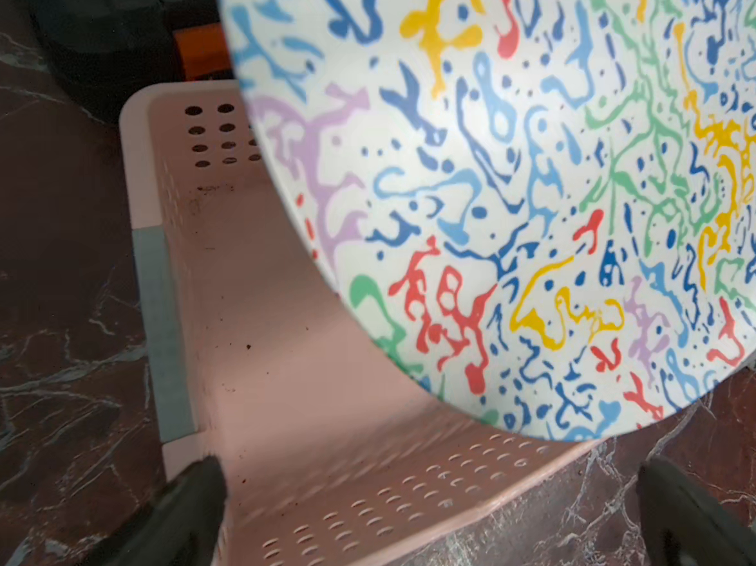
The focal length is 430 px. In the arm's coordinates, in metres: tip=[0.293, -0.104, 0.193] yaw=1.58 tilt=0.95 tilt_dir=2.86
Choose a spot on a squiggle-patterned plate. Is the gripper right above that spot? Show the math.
Squiggle-patterned plate: at (565, 54)
Spot straight below the gripper: (310, 455)
Error right in the picture ≈ 0.022 m
Error up in the picture ≈ 0.089 m
Picture right, in the arm's axes = (cos(yaw), sin(yaw)) = (cos(1.58), sin(1.58)) = (-0.009, 1.000)
Picture up, in the arm's axes = (-sin(yaw), cos(yaw)) = (-1.000, -0.009)
Move = error right * picture right + error up * picture up = 0.022 * (-0.009, 1.000) + 0.089 * (-1.000, -0.009) = (-0.089, 0.021) m
Target = tip + move = (0.293, -0.104) + (-0.089, 0.021) = (0.204, -0.083) m
Distance to move = sqrt((-0.089)^2 + 0.021^2) = 0.091 m
Lined up (within 0.02 m)? 0.091 >= 0.02, so no
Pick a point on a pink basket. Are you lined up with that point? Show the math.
Pink basket: at (359, 470)
Spot straight below the gripper: (310, 455)
Error right in the picture ≈ 0.028 m
Error up in the picture ≈ -0.008 m
Picture right, in the arm's axes = (cos(yaw), sin(yaw)) = (cos(1.58), sin(1.58)) = (-0.009, 1.000)
Picture up, in the arm's axes = (-sin(yaw), cos(yaw)) = (-1.000, -0.009)
Move = error right * picture right + error up * picture up = 0.028 * (-0.009, 1.000) + (-0.008) * (-1.000, -0.009) = (0.008, 0.028) m
Target = tip + move = (0.293, -0.104) + (0.008, 0.028) = (0.301, -0.076) m
Distance to move = sqrt(0.008^2 + 0.028^2) = 0.029 m
Lined up (within 0.02 m)? 0.029 >= 0.02, so no
